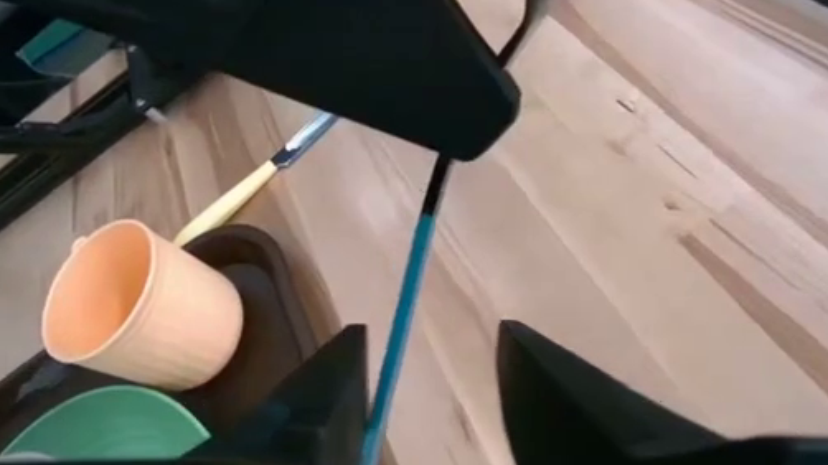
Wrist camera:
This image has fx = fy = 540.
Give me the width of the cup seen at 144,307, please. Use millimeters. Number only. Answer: 80
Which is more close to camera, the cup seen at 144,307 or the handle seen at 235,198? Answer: cup
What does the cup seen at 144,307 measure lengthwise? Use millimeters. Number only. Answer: 113
